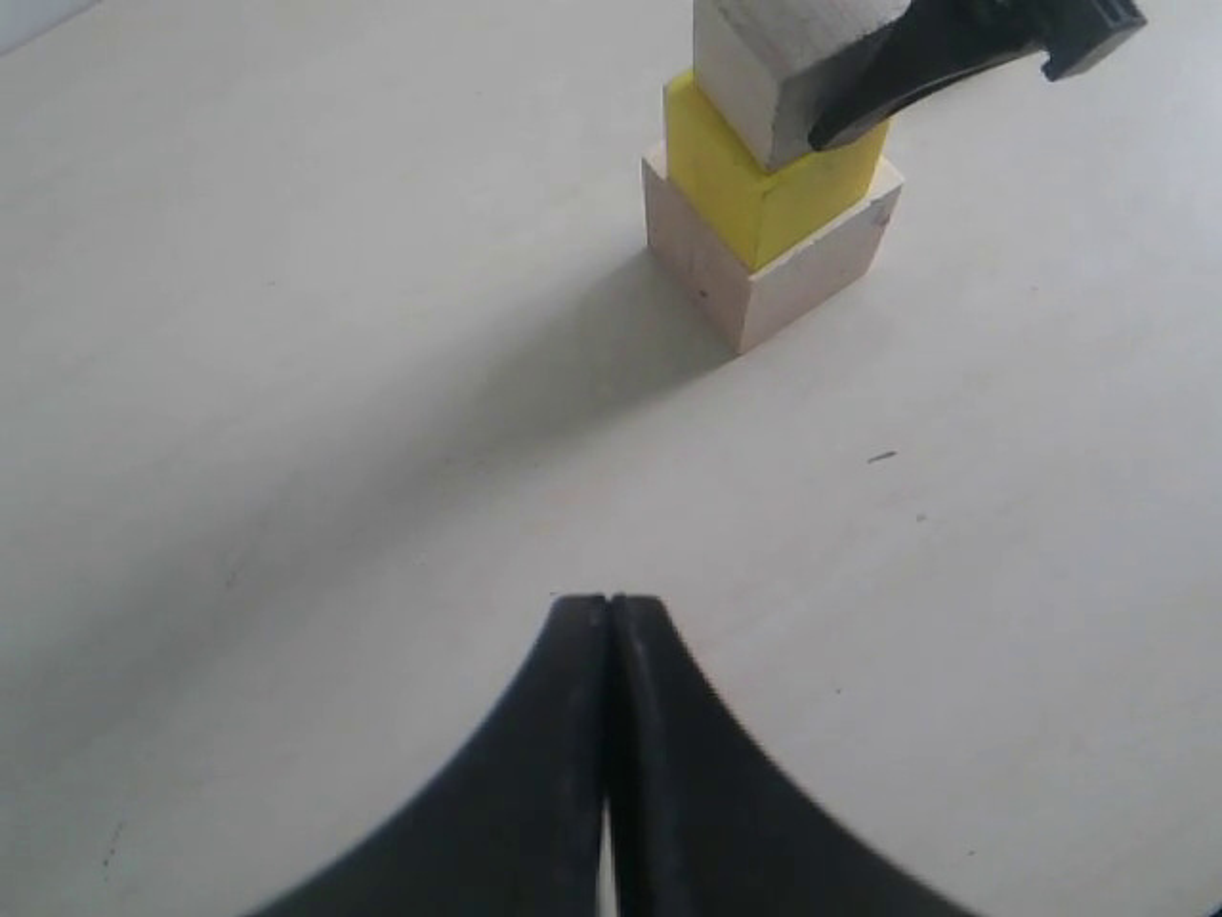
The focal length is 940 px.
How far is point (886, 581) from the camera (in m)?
0.42
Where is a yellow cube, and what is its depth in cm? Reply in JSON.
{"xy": [760, 214], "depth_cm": 34.3}
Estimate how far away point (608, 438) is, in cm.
44.8
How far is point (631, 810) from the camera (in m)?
0.09
